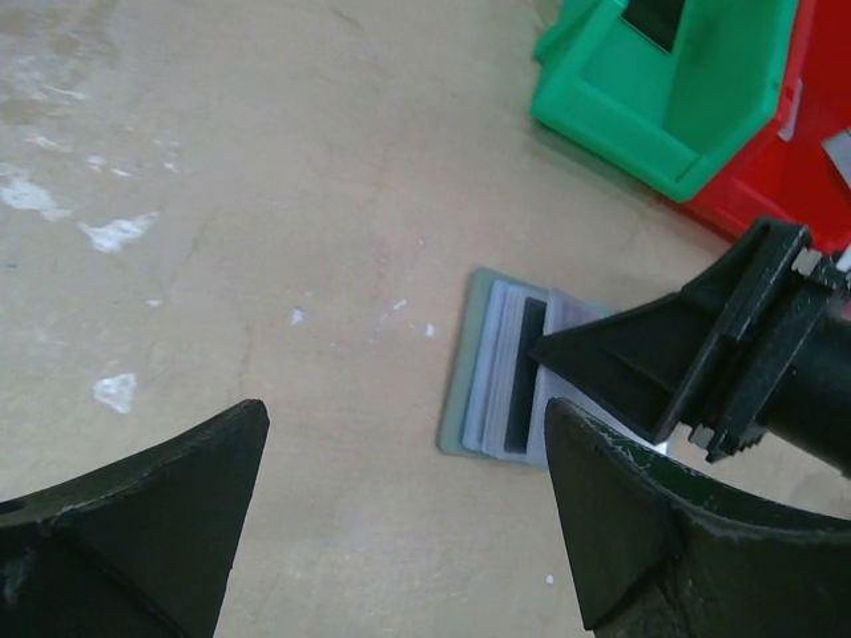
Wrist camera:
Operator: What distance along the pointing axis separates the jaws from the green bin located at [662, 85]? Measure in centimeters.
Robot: 28.2
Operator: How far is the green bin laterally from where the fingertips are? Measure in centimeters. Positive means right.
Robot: 17.2
